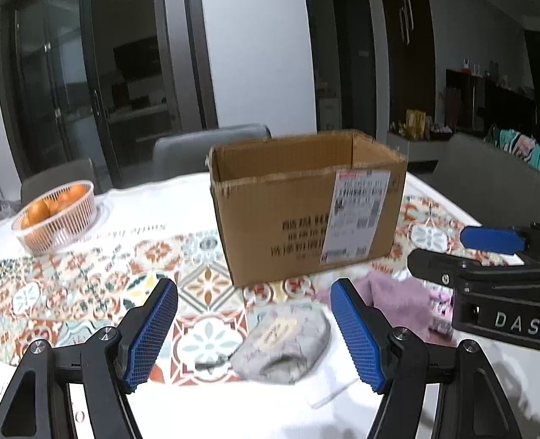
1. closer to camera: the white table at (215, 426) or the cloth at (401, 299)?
The white table is closest.
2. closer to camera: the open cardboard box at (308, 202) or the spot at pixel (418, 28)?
The open cardboard box at (308, 202) is closest.
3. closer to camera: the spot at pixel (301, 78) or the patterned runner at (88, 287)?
The patterned runner at (88, 287) is closest.
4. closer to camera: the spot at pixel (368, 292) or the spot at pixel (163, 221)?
The spot at pixel (368, 292) is closest.
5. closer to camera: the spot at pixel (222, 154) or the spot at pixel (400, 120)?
The spot at pixel (222, 154) is closest.
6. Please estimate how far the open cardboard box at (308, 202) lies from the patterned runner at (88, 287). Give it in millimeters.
358 mm
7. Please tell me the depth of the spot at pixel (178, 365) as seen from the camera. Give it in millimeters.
232 mm, roughly.
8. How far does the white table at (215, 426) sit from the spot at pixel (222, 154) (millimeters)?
Estimated: 345 mm.
